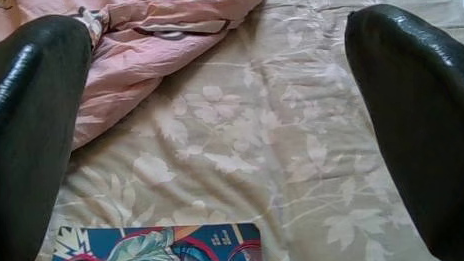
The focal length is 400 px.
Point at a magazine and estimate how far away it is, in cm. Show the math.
Pixel: (161, 250)
Opposite edges: (52, 256), (262, 252)
Size in the image = √((262 − 52)² + (256 − 252)²) = 210 px
Real size ≈ 15.2 cm
Distance = focal length × real size / size in the image = 400 × 15.2 / 210 = 29.0 cm
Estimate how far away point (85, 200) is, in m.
0.321
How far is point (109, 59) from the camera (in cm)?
39.8
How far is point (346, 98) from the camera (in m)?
0.421
